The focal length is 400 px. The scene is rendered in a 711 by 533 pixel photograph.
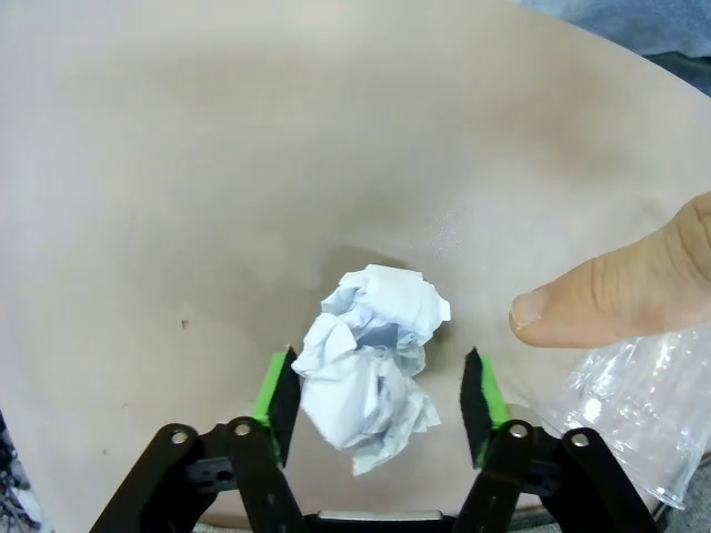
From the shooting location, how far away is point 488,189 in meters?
0.147

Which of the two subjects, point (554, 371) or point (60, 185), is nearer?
point (60, 185)

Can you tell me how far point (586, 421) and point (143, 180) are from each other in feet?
0.783

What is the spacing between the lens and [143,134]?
5.16 inches

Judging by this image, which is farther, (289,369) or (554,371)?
(554,371)

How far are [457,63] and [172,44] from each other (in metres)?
0.107

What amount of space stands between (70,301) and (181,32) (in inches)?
4.74

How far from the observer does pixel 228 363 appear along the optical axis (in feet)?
0.515

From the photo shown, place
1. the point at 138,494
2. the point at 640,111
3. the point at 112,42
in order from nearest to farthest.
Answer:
the point at 138,494, the point at 112,42, the point at 640,111

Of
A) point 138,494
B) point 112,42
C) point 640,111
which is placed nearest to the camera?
point 138,494

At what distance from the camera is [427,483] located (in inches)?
7.22

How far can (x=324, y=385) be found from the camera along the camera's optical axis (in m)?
0.131

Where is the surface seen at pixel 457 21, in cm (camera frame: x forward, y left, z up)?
(12.9, -3.7, 9.4)

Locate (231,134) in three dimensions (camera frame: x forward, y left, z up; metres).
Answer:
(0.135, 0.046, 0.049)

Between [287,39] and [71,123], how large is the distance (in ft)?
0.306

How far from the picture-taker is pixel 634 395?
0.603ft

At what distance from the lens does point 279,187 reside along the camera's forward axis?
0.462ft

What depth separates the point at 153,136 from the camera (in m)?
0.131

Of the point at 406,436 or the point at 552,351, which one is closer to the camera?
the point at 406,436

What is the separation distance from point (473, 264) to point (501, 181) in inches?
1.36

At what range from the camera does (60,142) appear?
0.416ft

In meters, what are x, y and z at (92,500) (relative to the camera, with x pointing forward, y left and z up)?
(0.174, 0.159, -0.136)

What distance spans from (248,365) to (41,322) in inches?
4.09
